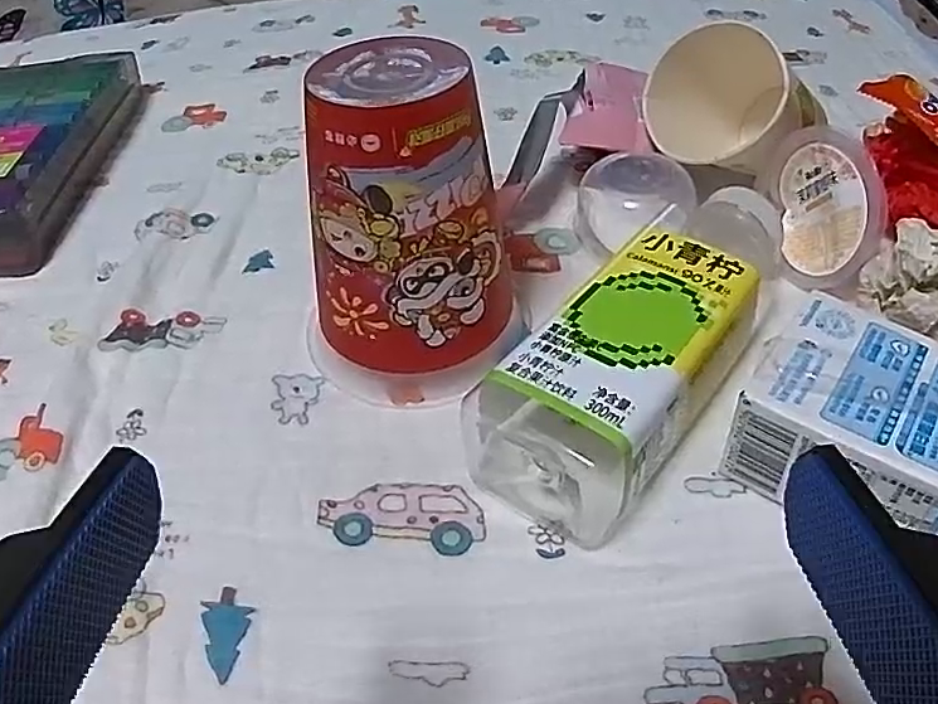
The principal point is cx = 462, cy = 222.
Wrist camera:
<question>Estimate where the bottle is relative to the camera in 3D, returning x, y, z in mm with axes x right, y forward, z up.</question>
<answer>(48, 229, -41)</answer>
